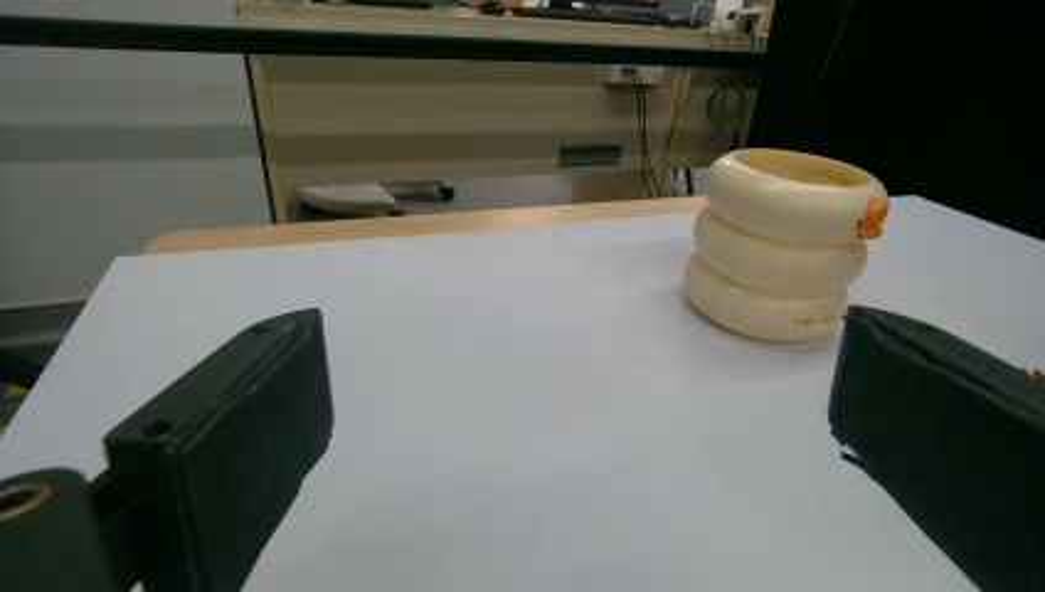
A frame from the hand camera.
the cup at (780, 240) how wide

97 mm

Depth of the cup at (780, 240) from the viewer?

299 mm

